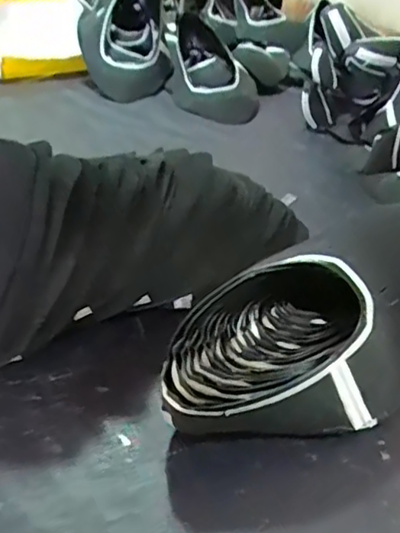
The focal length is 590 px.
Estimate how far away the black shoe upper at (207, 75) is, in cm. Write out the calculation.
Edges: (176, 18), (256, 114)
Real size ~ 23.4 cm
Size in the image = sqrt((256 - 176)**2 + (114 - 18)**2) = 125 px
Distance = focal length * real size / size in the image = 590 * 23.4 / 125 = 110.4 cm
